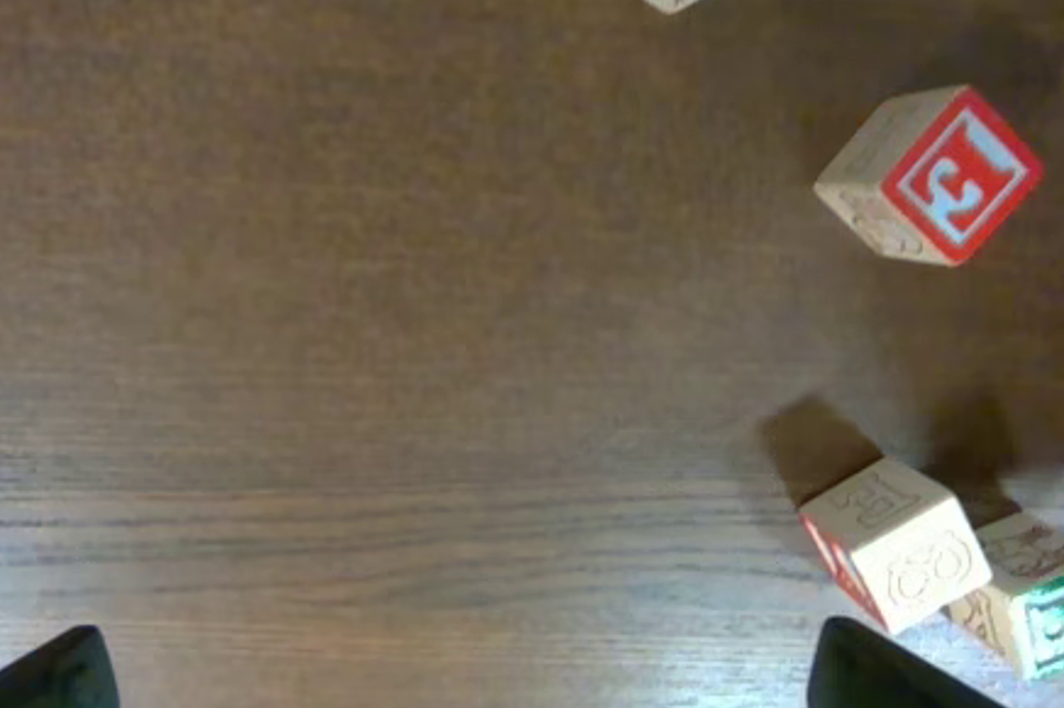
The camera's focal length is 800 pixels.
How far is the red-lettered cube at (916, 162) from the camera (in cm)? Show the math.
True size ~ 4.1 cm
Edge pixels: (869, 118), (990, 232)
Size in pixels = sqrt((990 - 869)**2 + (232 - 118)**2) = 166 px
Depth = focal length * true size / size in pixels = 800 * 4.1 / 166 = 19.8 cm
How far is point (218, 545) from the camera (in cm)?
22.2
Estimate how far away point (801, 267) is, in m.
0.216
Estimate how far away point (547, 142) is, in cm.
20.3
